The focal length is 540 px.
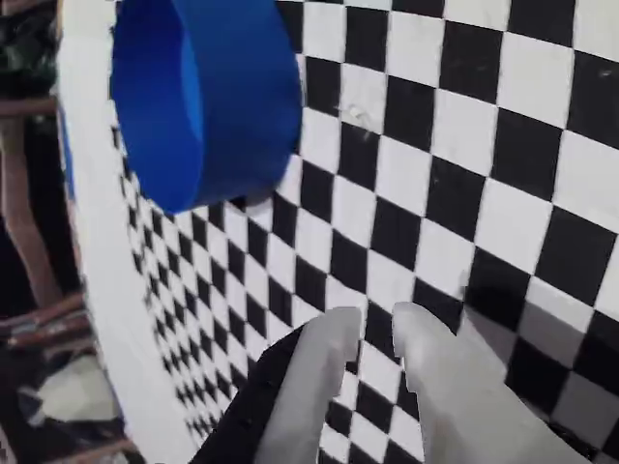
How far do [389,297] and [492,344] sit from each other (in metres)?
0.043

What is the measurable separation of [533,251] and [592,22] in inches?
2.50

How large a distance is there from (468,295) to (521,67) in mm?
70

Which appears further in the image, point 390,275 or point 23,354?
point 23,354

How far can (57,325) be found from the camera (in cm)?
115.5

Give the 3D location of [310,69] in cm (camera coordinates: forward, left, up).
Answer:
(18.2, 1.3, 5.7)

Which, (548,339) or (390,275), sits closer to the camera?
(548,339)

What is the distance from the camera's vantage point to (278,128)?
0.187 meters

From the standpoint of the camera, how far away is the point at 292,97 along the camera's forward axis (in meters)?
0.186

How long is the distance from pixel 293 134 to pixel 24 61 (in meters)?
0.887

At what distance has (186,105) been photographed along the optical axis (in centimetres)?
25.7

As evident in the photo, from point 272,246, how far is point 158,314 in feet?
0.683

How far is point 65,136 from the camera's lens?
523 mm

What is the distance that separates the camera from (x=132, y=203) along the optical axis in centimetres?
37.5

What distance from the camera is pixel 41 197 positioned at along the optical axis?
0.743 m

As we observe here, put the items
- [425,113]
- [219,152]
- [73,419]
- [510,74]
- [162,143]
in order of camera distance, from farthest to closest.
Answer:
1. [73,419]
2. [162,143]
3. [219,152]
4. [425,113]
5. [510,74]

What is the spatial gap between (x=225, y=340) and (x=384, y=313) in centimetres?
14.4

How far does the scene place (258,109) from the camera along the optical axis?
0.177 metres

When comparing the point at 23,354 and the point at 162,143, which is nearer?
the point at 162,143

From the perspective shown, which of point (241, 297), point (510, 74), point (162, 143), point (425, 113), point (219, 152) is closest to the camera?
point (510, 74)

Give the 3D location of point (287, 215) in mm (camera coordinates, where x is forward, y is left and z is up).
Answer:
(216, 24, 6)

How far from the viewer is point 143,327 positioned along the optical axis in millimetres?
440

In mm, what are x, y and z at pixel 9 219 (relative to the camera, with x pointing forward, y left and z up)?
(695, 554, 14)
